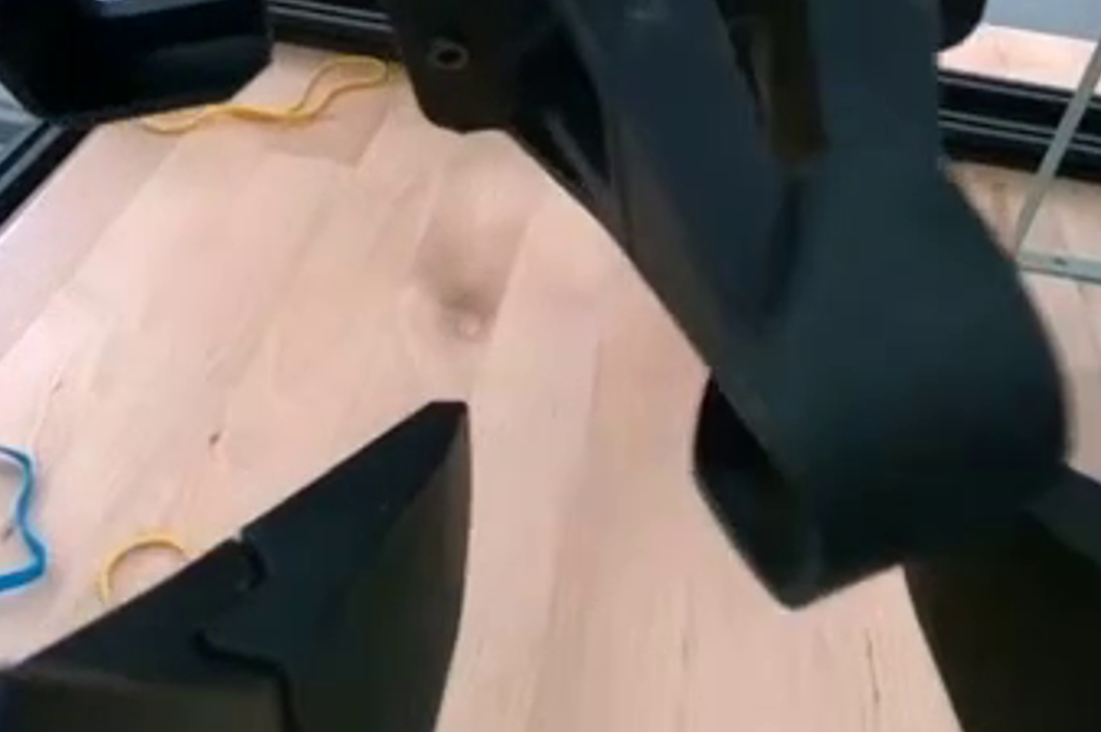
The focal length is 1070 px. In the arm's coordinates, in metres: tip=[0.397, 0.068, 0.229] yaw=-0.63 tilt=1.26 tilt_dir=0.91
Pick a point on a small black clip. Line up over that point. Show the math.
Small black clip: pixel (867, 465)
Going straight down, the gripper lands at: (696, 450)
Offset right in the picture ~ 0.004 m
Offset up in the picture ~ -0.026 m
Picture right, in the arm's axes = (cos(yaw), sin(yaw)) = (cos(-0.63), sin(-0.63)) = (0.808, -0.589)
Picture up, in the arm's axes = (-sin(yaw), cos(yaw)) = (0.589, 0.808)
Move = offset right * picture right + offset up * picture up = 0.004 * (0.808, -0.589) + (-0.026) * (0.589, 0.808) = (-0.012, -0.023) m
Target = tip + move = (0.397, 0.068) + (-0.012, -0.023) = (0.385, 0.045) m
Distance to move = sqrt((-0.012)**2 + (-0.023)**2) = 0.026 m
Already lined up (within 0.02 m)? 0.026 >= 0.02, so no
